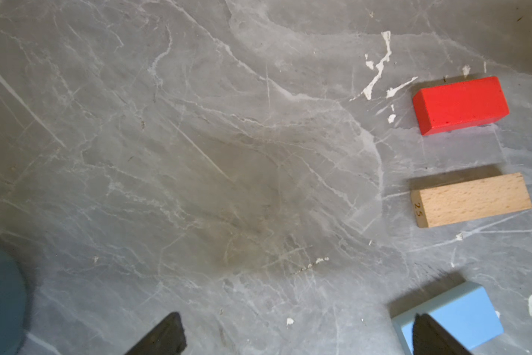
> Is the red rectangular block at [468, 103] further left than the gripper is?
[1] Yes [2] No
2
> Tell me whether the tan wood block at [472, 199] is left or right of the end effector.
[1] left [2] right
2
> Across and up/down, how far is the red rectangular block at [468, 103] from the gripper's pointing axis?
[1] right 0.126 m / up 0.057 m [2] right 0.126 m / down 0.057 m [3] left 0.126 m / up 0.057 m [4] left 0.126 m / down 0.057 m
1
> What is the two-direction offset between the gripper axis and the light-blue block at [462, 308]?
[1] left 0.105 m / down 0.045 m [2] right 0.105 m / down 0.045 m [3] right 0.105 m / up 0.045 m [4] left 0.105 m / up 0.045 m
2
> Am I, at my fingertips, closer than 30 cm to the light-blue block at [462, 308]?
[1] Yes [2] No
1
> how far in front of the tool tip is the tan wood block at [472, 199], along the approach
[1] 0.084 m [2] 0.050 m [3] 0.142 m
1
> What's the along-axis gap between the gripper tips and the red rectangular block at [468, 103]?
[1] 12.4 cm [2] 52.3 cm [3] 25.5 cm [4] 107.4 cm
1
